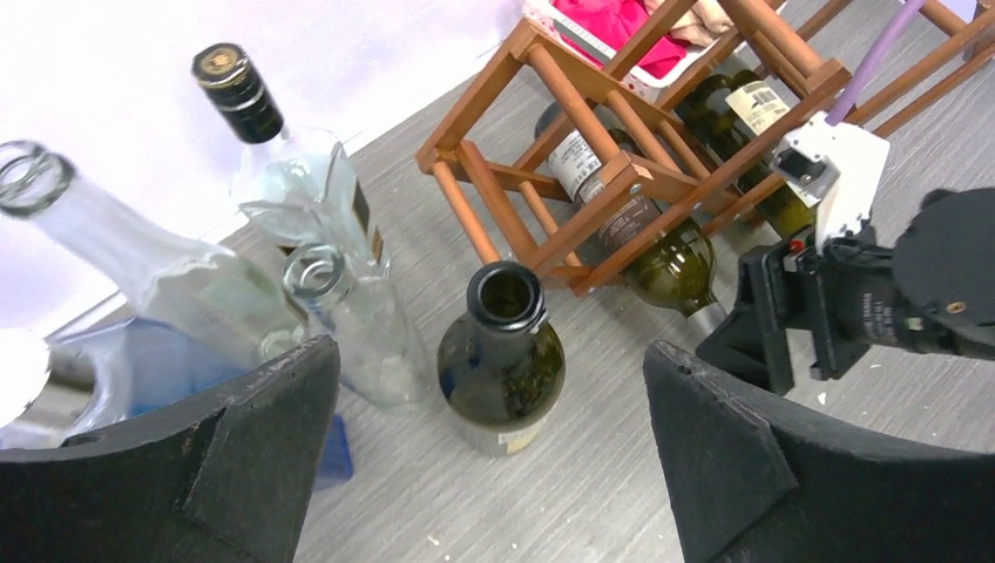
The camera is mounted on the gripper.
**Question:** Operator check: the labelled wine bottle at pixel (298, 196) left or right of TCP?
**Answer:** left

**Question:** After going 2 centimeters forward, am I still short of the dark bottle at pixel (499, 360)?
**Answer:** yes

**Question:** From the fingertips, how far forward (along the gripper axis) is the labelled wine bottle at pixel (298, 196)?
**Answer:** 17.2 centimeters

